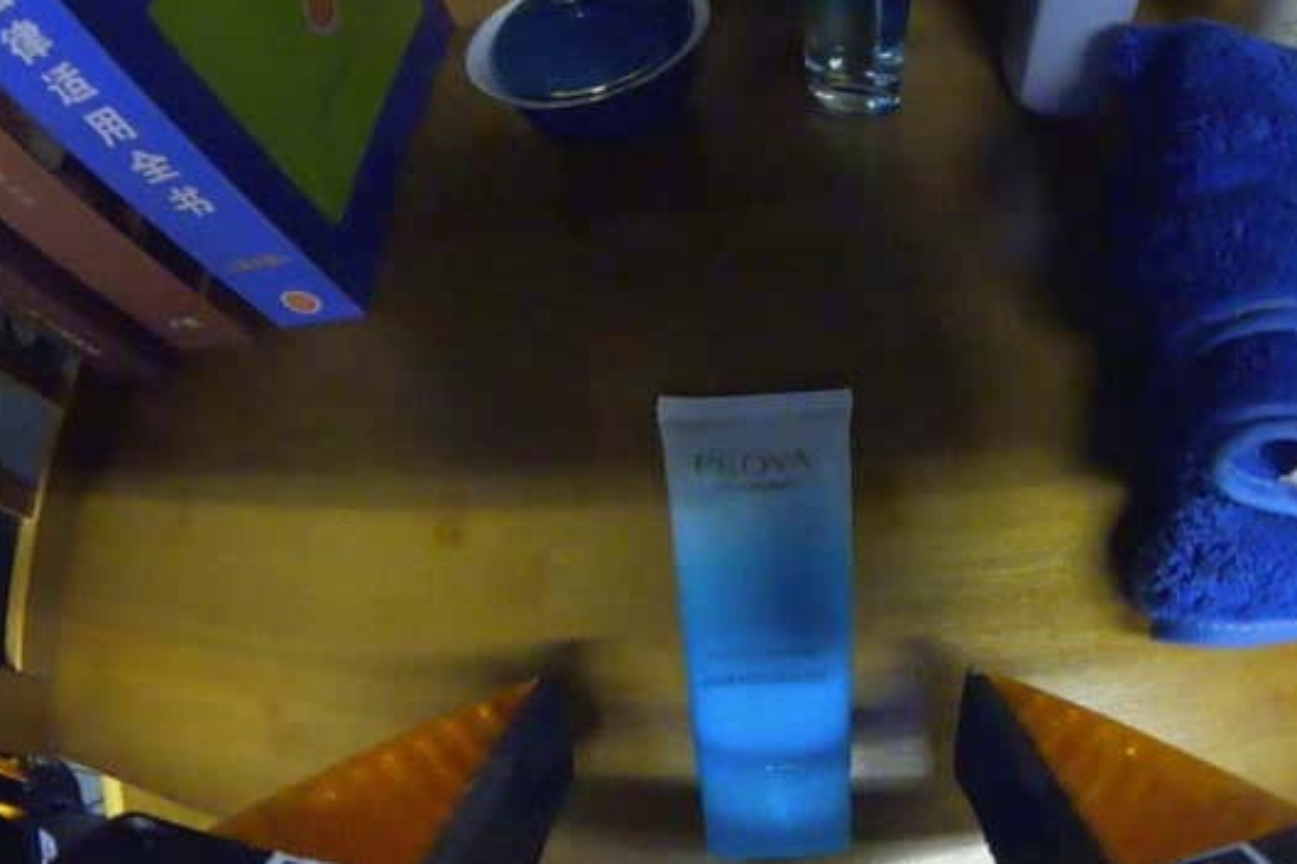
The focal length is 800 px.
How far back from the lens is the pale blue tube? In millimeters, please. The pale blue tube sits about 197 millimetres away.
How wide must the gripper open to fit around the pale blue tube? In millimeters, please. I'd say 37 millimetres.
